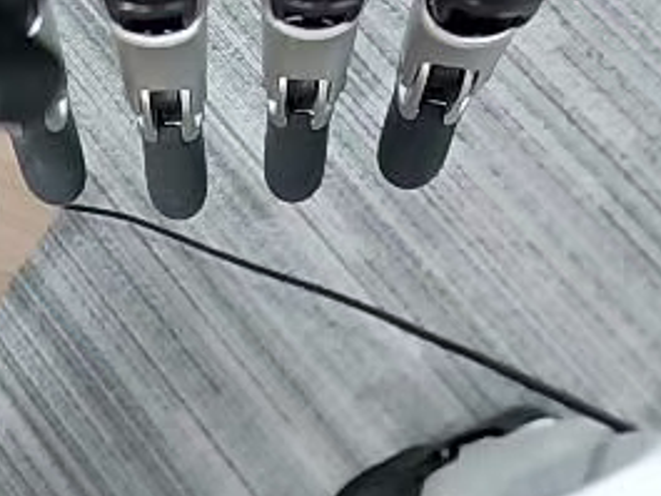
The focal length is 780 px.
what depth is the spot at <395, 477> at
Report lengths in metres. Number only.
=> 0.579
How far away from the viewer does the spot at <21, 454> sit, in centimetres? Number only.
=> 64.5
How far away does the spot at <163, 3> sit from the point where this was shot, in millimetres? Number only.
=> 132
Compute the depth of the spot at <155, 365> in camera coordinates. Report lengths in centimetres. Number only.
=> 64.7
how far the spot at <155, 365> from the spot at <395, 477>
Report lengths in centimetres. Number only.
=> 21.5
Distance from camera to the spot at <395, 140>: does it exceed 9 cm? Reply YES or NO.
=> YES
